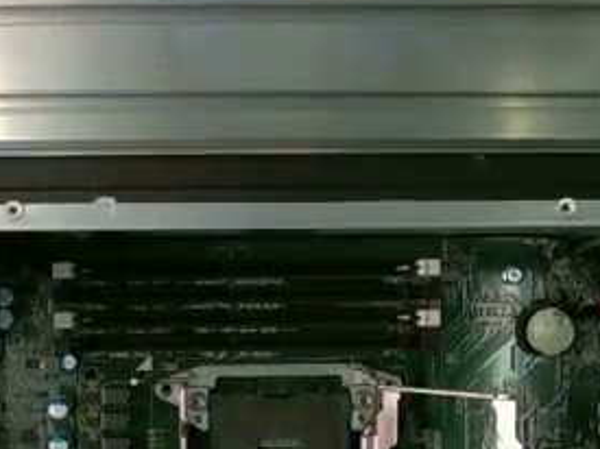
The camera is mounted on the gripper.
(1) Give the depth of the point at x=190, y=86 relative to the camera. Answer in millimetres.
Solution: The camera sees the point at x=190, y=86 at a depth of 387 mm.
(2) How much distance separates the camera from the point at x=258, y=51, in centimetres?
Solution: Measured from the camera, the point at x=258, y=51 is 39.2 cm away.
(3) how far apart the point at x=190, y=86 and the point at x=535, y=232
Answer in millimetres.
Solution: The point at x=190, y=86 and the point at x=535, y=232 are 200 mm apart.
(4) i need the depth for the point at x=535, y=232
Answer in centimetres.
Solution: The distance from the camera to the point at x=535, y=232 is 23.2 cm.
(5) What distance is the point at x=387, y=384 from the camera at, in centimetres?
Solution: The point at x=387, y=384 lies at roughly 35.6 cm from the camera.
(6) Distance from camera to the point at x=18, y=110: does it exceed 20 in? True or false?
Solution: False.
